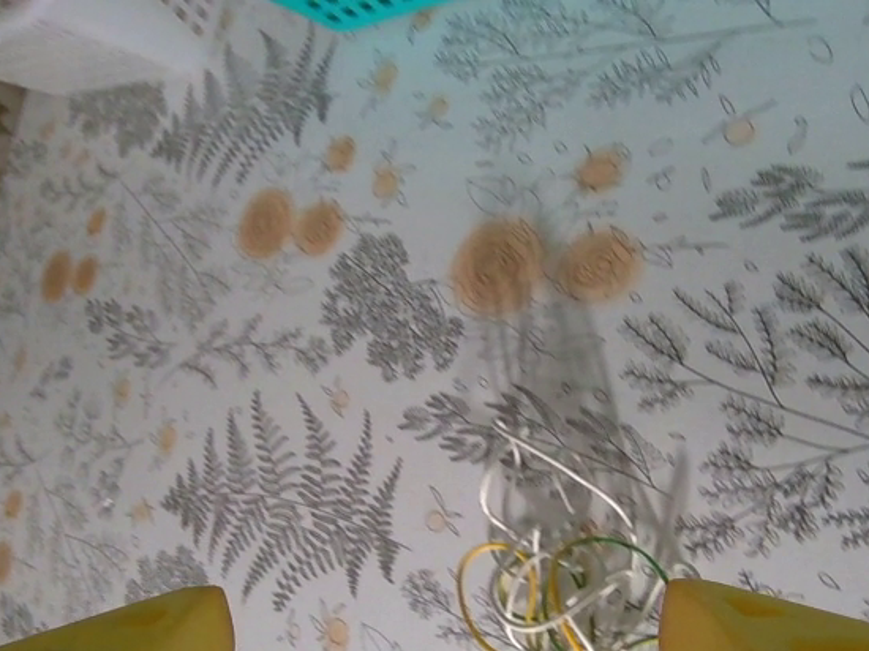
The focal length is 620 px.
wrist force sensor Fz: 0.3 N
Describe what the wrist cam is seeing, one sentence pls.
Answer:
A tangle of white, yellow and green cords or wires lies between two yellowish gripper fingers on a pale surface printed with grey ferns, leafy sprigs and orange flowers, with parts of a white and a teal perforated container at the top.
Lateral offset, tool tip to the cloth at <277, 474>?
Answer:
7.7 centimeters left
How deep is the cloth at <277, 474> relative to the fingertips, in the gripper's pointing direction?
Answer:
17.7 centimeters
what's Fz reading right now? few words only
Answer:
Fz is 0.3 N
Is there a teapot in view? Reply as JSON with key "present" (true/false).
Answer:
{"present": false}
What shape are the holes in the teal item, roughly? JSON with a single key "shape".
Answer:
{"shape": "rectangular"}
